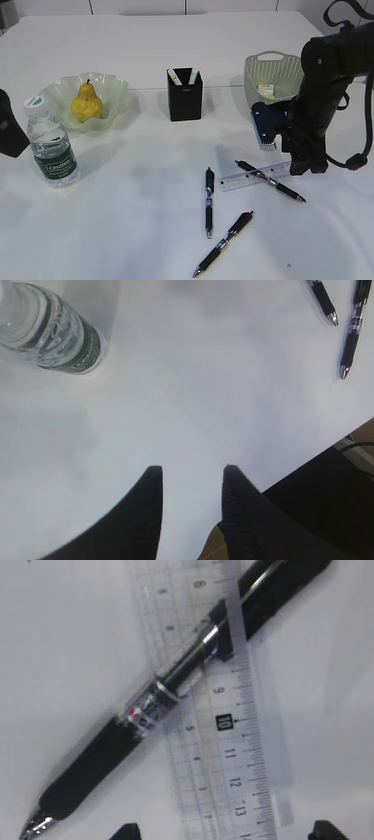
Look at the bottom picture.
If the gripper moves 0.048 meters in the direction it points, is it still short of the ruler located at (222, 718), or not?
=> No
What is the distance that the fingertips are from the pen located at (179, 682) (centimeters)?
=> 4.8 centimeters
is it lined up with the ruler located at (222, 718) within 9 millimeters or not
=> No
